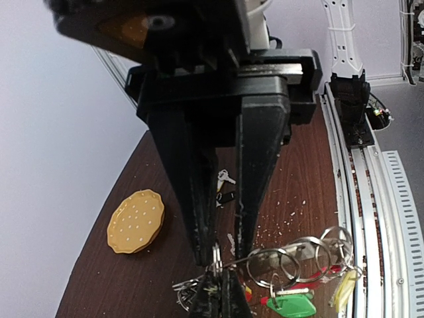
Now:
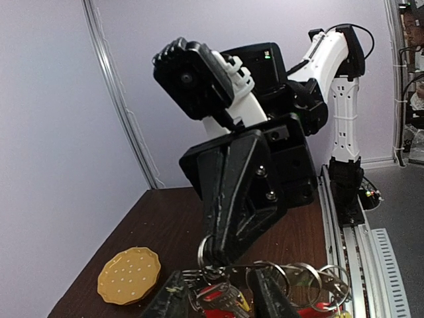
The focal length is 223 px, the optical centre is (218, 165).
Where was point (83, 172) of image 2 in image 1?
[76, 128]
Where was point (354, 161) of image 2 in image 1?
[359, 76]
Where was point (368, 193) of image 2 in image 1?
[377, 112]
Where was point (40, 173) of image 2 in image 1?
[32, 141]
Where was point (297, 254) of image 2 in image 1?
[302, 180]
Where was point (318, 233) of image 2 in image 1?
[324, 155]
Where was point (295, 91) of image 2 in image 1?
out of view
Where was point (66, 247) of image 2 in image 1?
[73, 206]
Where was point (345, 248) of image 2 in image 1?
[354, 172]
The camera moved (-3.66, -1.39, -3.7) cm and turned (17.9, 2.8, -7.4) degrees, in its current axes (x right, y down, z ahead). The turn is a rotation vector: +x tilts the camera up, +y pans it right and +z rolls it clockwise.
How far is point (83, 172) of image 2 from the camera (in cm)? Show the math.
Match in image 1: (76, 128)
Lens distortion: too large to triangulate
Estimated depth ≈ 66.3 cm
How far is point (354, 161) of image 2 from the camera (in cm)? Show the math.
Match in image 1: (359, 76)
Lens distortion: too large to triangulate
Estimated depth ≈ 44.7 cm
